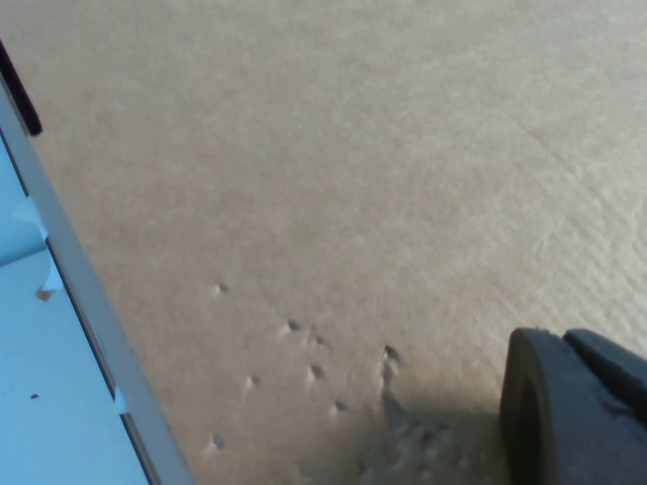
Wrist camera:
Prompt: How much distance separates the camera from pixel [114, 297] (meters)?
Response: 0.123 m.

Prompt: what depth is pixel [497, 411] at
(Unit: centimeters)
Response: 11.7 cm.

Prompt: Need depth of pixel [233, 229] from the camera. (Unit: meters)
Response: 0.134 m.

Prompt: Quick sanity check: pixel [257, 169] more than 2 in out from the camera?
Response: Yes.

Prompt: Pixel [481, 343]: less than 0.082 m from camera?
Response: No.

